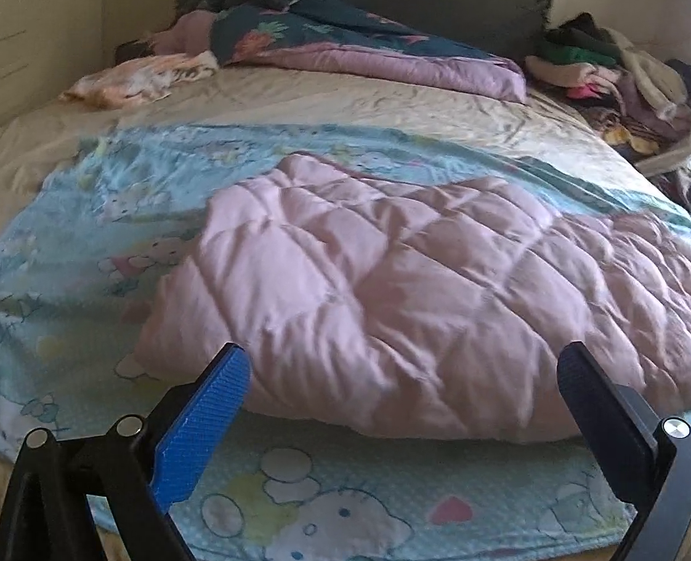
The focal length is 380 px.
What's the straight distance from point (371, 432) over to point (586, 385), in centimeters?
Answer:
14.8
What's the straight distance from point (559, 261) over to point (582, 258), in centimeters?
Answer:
3.0
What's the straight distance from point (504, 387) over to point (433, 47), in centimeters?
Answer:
142.7
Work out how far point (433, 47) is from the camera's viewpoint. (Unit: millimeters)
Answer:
1230
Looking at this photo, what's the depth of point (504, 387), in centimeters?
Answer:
19.7
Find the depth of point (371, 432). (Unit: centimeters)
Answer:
20.9
